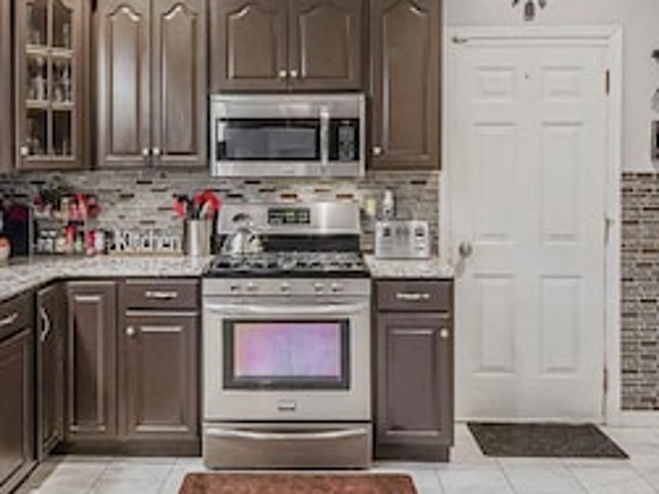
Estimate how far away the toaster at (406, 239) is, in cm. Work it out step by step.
Endpoints: (374, 239), (431, 239)
Actual span ≈ 30.6 cm
Span in the image = 431 - 374 = 57 px
Focal length ≈ 710 px
Depth = focal length · actual span / span in the image = 710 · 30.6 / 57 = 381.2 cm
